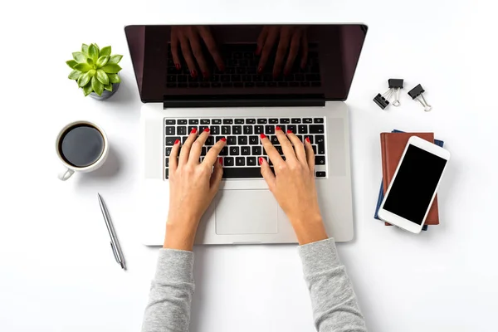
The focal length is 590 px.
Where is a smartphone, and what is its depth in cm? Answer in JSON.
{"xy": [414, 185], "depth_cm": 99.7}
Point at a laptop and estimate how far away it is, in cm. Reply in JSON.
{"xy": [244, 119], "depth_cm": 101.6}
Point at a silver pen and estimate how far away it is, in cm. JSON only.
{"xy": [112, 234], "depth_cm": 99.1}
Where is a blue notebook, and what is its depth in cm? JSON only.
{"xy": [382, 185], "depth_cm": 101.7}
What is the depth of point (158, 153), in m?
1.01
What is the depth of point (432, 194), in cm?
99.6
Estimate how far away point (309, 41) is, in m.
0.90
